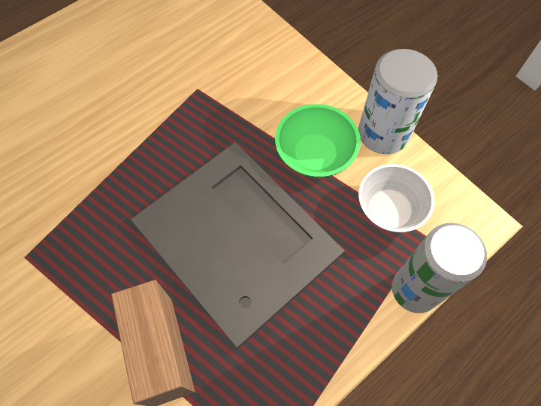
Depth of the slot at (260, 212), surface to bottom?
0.8 centimetres
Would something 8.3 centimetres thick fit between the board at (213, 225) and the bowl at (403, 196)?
No
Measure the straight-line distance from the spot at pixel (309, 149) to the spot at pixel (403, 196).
12.9 centimetres
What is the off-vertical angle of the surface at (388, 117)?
0 degrees
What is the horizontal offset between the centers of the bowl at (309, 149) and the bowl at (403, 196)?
11.7 centimetres
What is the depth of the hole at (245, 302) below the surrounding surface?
0.6 centimetres
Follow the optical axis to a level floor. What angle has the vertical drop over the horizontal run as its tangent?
65 degrees
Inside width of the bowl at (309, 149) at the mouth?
9.3 centimetres
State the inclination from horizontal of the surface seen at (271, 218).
0 degrees
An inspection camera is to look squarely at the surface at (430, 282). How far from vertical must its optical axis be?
90 degrees
